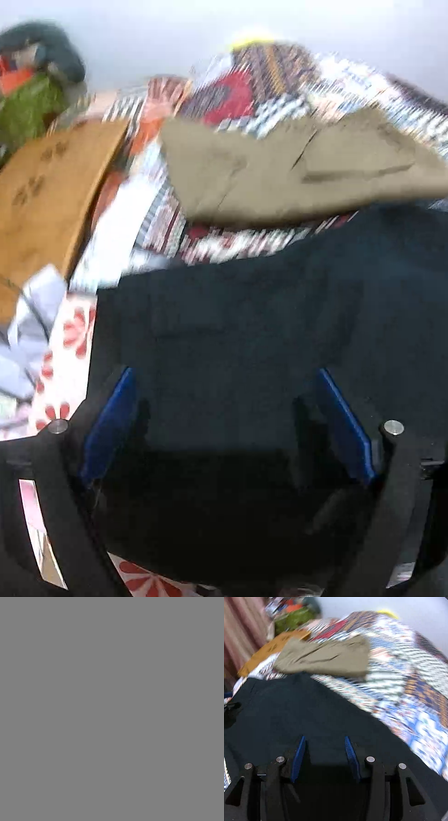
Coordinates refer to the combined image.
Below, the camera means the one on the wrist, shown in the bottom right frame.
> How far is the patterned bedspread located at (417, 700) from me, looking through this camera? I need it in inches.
It's roughly 7.7 in from the lens.
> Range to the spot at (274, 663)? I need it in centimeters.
It's about 32.4 cm away.
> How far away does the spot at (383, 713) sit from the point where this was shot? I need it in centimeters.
Roughly 18.2 cm from the viewpoint.
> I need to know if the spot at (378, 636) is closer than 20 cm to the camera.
no
